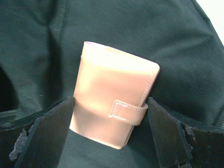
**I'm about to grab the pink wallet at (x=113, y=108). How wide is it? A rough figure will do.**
I'd estimate 77 millimeters.

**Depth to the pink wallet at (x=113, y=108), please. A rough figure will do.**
Estimated at 141 millimeters.

